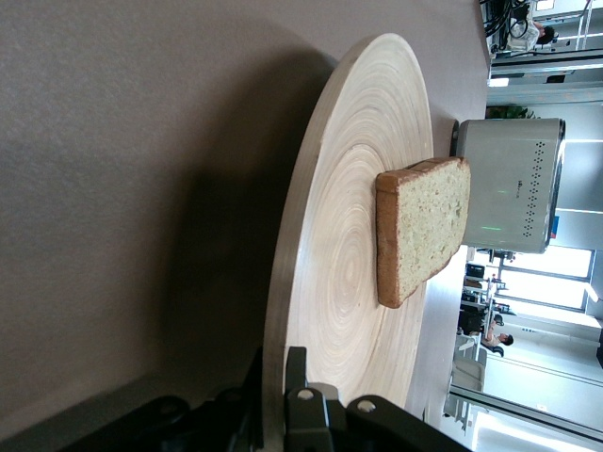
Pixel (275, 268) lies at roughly 12.4 centimetres from the camera.
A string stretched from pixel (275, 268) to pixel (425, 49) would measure 42.2 centimetres.
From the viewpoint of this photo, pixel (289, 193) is 13.0 centimetres away.
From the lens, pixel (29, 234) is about 9.4 centimetres away.
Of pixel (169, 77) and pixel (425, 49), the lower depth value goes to pixel (169, 77).
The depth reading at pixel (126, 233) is 11.9 centimetres.
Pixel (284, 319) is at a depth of 12.1 centimetres.
